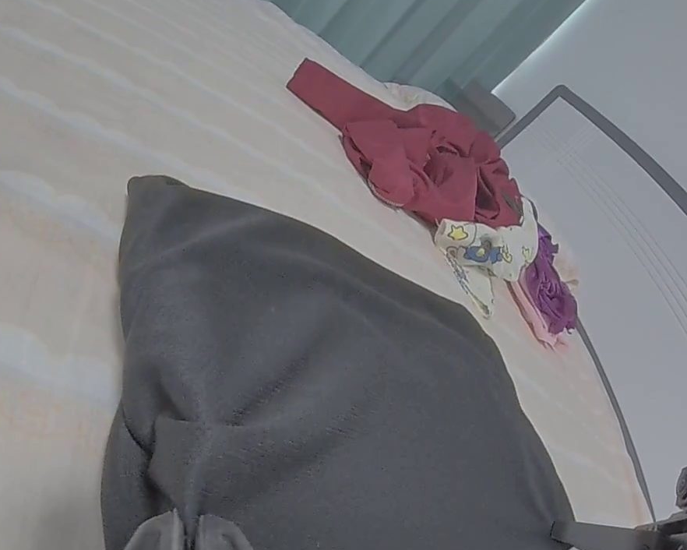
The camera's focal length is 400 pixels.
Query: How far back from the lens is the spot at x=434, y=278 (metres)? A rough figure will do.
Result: About 0.43 m from the camera.
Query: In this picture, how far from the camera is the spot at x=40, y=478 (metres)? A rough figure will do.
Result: Approximately 0.08 m.
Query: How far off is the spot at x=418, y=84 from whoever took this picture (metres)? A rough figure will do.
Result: It's roughly 1.75 m from the lens.
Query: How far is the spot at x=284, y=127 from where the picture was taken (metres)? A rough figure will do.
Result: It's 0.40 m away.
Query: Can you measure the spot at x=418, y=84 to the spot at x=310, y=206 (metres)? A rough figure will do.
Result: They're about 1.67 m apart.
